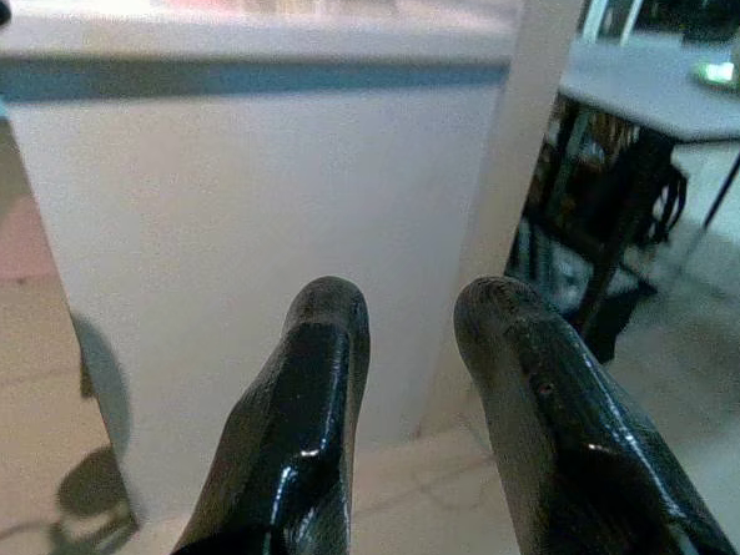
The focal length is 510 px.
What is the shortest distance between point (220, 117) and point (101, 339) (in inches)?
12.52

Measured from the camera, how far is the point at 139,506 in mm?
855

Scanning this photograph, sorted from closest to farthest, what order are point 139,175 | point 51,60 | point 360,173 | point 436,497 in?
point 51,60 < point 139,175 < point 360,173 < point 436,497

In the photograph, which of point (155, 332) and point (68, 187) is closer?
point (68, 187)

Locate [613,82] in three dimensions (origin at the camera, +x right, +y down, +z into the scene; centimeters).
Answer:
(42.8, -34.3, 87.0)

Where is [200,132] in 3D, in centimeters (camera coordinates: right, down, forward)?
(-18.1, -15.4, 53.5)

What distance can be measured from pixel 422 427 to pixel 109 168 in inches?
31.41

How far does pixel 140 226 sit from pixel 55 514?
2.080 feet

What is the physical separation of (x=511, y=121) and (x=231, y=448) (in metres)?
0.718

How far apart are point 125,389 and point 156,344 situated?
0.087 metres

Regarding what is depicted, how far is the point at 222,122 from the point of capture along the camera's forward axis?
1.769ft

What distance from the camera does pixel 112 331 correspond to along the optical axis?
0.631m

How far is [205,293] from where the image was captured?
654 mm

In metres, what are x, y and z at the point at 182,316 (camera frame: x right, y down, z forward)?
(-0.244, 0.050, 0.660)

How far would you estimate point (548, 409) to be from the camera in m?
0.063

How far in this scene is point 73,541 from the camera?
85.9cm

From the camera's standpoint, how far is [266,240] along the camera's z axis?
2.122 feet

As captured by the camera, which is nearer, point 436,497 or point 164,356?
point 164,356

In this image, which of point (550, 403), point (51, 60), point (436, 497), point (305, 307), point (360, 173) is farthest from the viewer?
point (436, 497)

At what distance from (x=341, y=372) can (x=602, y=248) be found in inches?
33.81

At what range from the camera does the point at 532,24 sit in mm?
623

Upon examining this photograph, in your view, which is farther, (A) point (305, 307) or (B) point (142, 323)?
(B) point (142, 323)

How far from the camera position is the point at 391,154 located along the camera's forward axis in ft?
2.151
